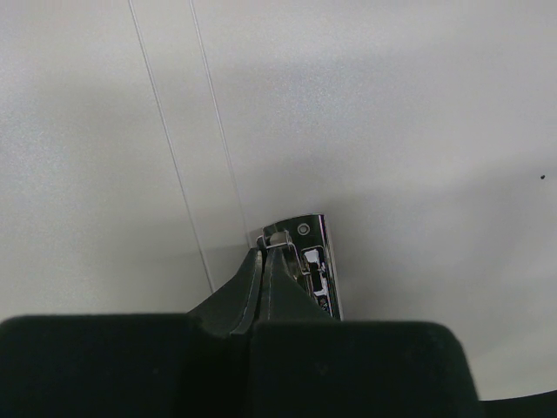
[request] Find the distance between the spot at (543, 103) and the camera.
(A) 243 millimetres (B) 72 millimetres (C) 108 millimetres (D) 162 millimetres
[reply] (D)
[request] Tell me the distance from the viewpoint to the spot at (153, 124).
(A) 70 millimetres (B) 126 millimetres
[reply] (B)
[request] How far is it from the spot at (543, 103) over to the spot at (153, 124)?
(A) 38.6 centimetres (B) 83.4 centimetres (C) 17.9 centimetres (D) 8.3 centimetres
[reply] (C)
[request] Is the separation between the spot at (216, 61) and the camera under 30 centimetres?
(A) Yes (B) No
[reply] (A)
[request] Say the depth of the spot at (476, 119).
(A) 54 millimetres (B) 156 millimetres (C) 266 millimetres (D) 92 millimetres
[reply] (B)
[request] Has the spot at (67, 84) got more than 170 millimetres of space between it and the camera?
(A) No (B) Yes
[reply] (A)
